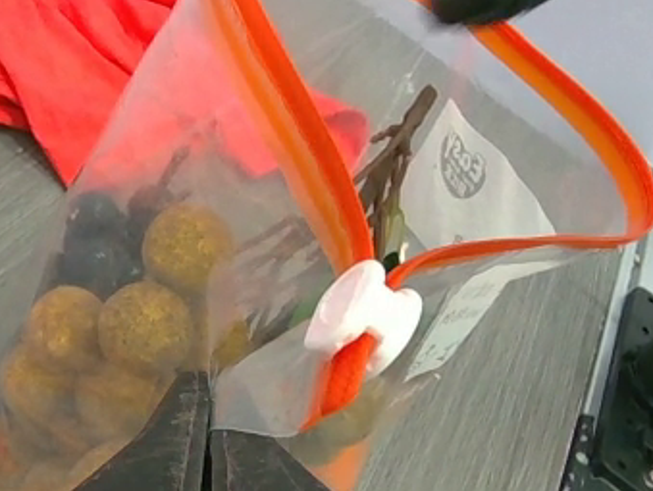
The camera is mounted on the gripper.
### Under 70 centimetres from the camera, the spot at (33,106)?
yes

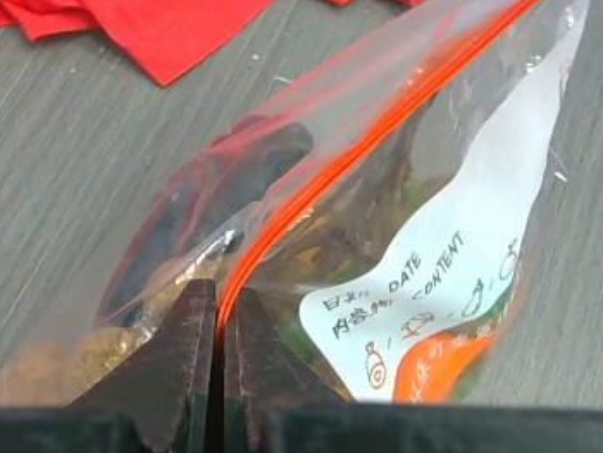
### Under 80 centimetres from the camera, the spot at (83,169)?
yes

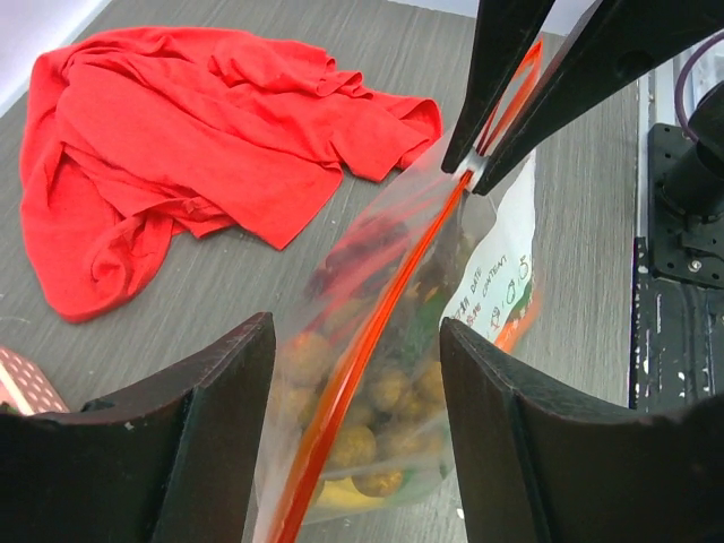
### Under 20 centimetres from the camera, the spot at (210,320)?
no

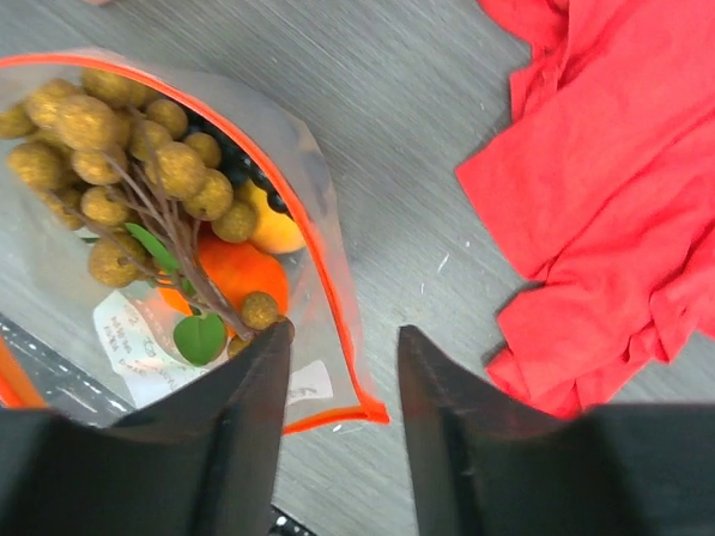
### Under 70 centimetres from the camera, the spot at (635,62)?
yes

